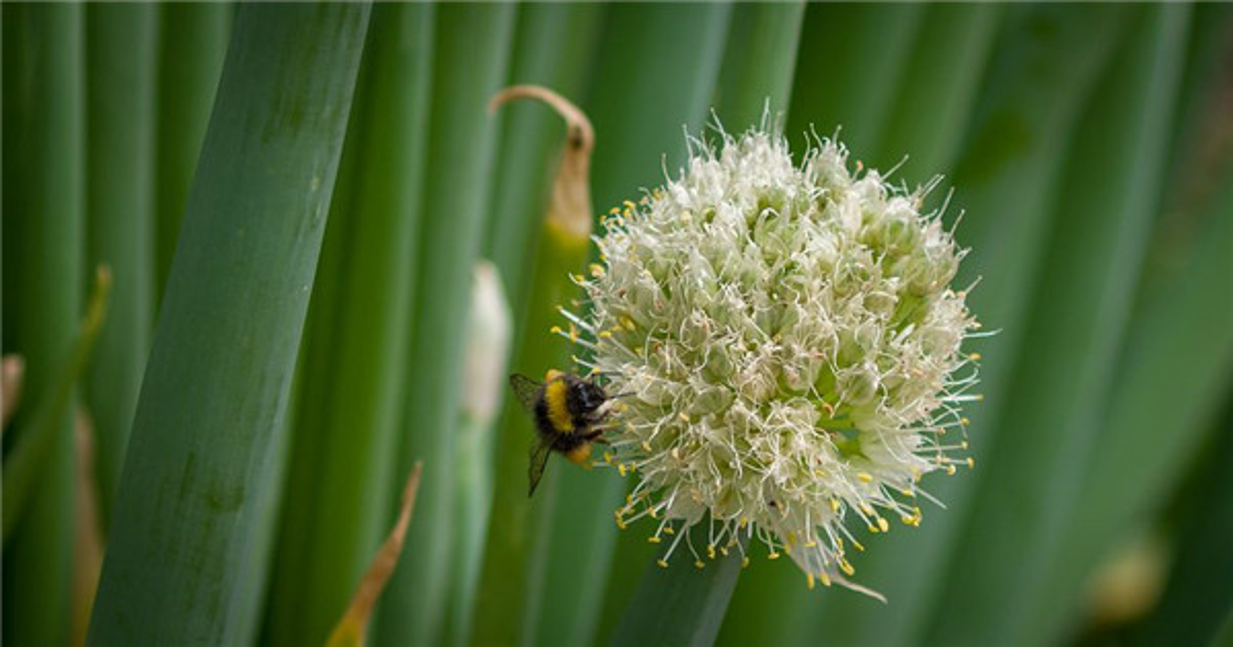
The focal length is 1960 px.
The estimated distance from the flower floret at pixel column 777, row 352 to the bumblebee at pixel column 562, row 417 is 4.1 cm.
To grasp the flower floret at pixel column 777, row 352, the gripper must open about 5.3 cm.
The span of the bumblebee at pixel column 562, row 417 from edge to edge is 1.1 cm.
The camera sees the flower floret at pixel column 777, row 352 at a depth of 22.6 cm.
